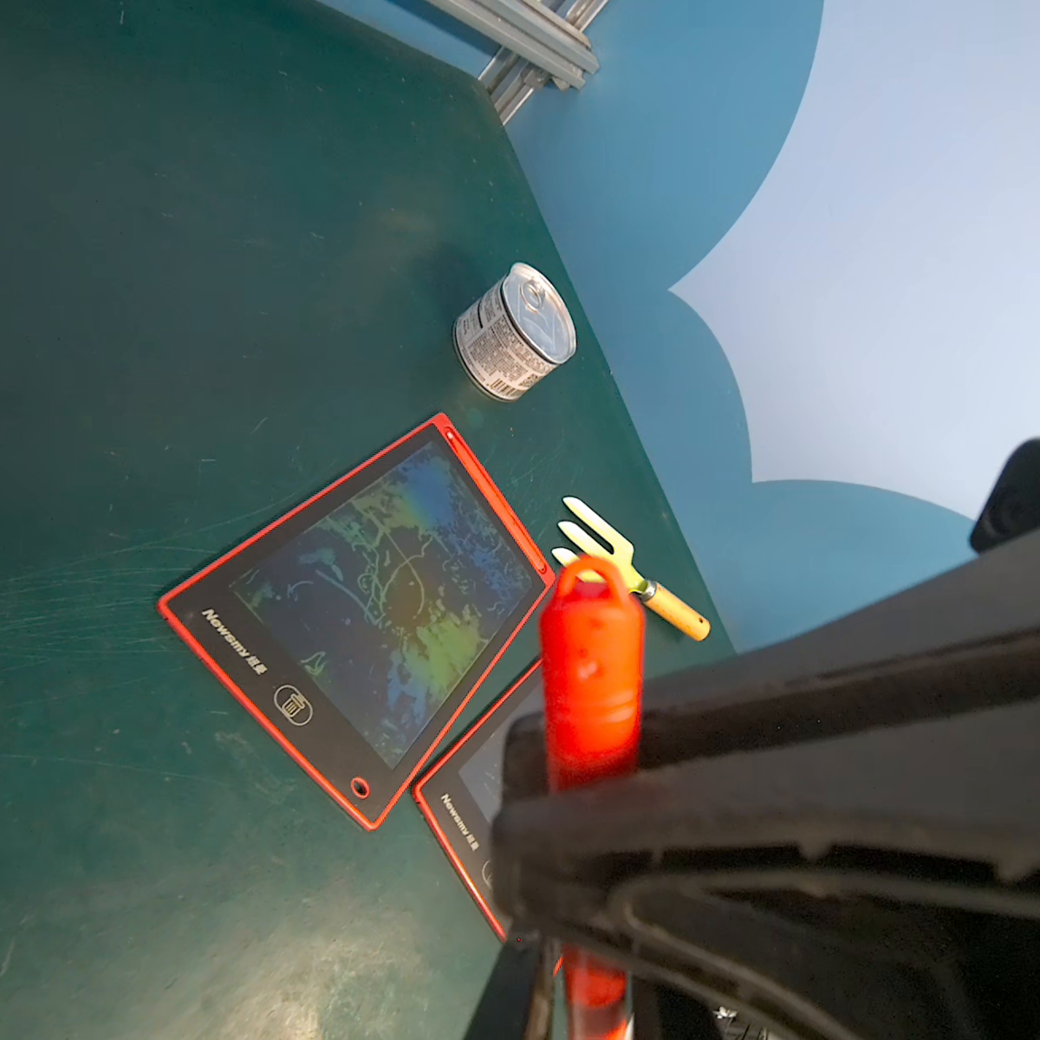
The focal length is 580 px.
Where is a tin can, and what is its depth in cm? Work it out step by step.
Position in the image: (515, 330)
Edge pixels: (472, 377), (558, 294)
Apparent span = √((558 - 472)² + (377 - 294)²) = 120 px
Actual span ≈ 9.0 cm
Depth = focal length · actual span / apparent span = 580 · 9.0 / 120 = 43.5 cm
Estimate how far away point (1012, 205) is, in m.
0.460
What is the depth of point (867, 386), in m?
0.544
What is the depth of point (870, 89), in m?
0.472
